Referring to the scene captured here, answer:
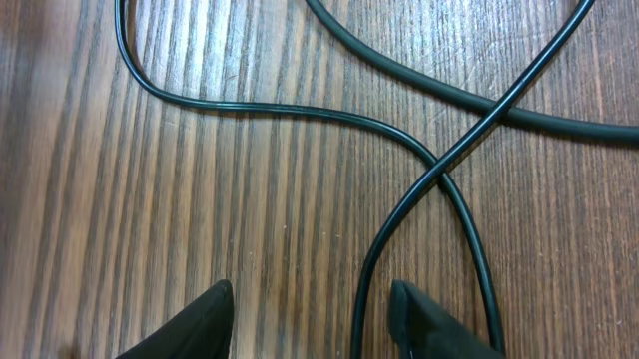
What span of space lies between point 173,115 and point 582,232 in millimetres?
140

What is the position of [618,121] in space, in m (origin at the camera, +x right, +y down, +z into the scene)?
(0.088, -0.017, 0.093)

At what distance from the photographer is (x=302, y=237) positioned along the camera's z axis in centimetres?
10.8

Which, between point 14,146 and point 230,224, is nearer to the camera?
point 230,224

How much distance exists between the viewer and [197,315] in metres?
0.070

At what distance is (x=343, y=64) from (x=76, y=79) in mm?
112

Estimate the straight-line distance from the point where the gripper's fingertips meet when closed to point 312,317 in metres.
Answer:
0.013

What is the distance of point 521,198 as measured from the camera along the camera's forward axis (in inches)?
3.78

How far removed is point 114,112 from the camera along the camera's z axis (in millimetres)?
128

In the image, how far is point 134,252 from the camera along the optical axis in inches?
4.68

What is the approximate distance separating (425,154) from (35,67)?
0.166 meters

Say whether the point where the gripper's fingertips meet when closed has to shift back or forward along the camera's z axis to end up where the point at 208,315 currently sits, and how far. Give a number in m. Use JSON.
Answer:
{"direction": "back", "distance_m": 0.022}

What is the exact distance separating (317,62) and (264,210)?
0.181 ft

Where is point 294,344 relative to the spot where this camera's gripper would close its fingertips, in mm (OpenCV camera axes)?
(-7, 19, 9)

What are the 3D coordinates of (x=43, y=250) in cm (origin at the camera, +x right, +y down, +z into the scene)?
(-10.9, 2.9, 12.8)

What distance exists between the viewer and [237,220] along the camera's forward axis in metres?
0.113

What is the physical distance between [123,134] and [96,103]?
0.064 ft

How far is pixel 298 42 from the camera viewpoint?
116mm

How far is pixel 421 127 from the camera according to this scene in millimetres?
104

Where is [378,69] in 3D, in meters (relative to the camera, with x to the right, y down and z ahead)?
(0.021, -0.037, 0.109)

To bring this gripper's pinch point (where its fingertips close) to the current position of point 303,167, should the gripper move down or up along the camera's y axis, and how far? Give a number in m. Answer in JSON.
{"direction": "up", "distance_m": 0.039}

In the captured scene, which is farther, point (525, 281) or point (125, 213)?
point (125, 213)

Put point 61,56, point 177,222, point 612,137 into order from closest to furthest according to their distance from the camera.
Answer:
1. point 612,137
2. point 177,222
3. point 61,56

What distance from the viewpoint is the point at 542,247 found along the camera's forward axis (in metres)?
0.093

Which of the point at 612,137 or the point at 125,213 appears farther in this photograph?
the point at 125,213

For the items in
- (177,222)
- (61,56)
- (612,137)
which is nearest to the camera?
(612,137)

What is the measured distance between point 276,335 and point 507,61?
0.115 meters
